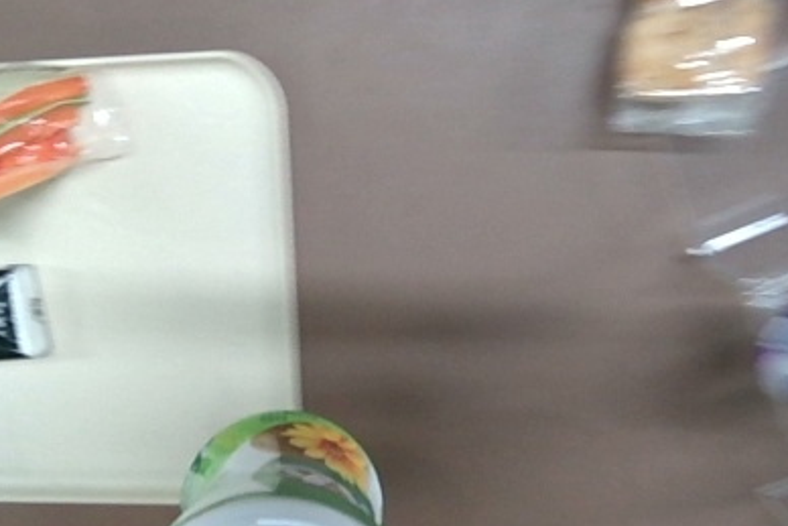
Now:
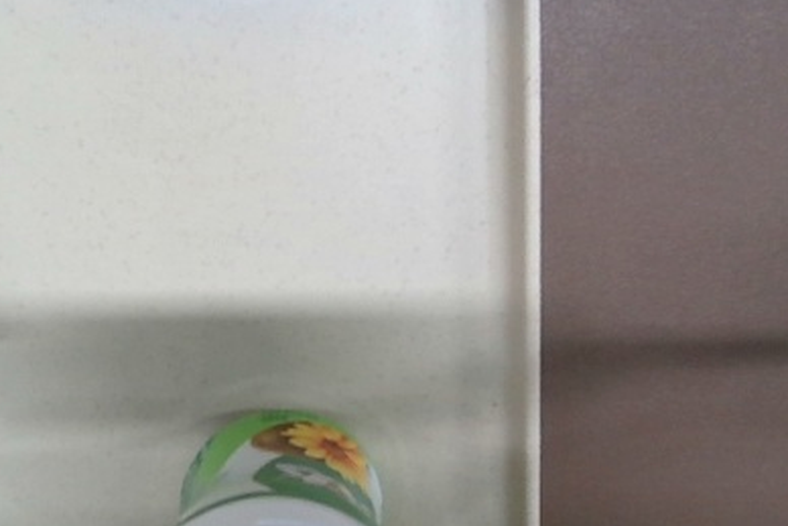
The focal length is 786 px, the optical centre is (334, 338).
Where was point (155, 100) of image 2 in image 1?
[146, 266]
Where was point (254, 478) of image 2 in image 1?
moved
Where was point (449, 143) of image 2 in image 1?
[262, 286]
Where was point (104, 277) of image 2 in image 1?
[125, 334]
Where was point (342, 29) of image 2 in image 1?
[219, 241]
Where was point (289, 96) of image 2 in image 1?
[199, 266]
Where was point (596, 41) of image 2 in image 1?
[320, 248]
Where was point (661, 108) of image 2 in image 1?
[347, 275]
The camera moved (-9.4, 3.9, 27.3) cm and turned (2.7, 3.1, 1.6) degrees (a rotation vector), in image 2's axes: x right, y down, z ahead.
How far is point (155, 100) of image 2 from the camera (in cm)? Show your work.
Same point in image 1: (146, 266)
Lens distortion: small
With the camera's turn undone = (146, 266) rotated by (-2.7, -3.1, -1.6) degrees = (100, 308)
Disparity in y = 308 − 100 = 208 px
Pixels from centre = 308 − 338 = -30 px
Depth = (focal length × move down − pixels from centre × move ahead) / disparity = (786 × 3.9 − (-30) × 27.3) / 208 = (3065.4 − (-819)) / 208 = 3884.4 / 208 = 18.7 cm
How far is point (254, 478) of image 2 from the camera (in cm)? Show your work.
Same point in image 1: it moved, so can't triangulate
Estimated depth ≈ 15.5 cm
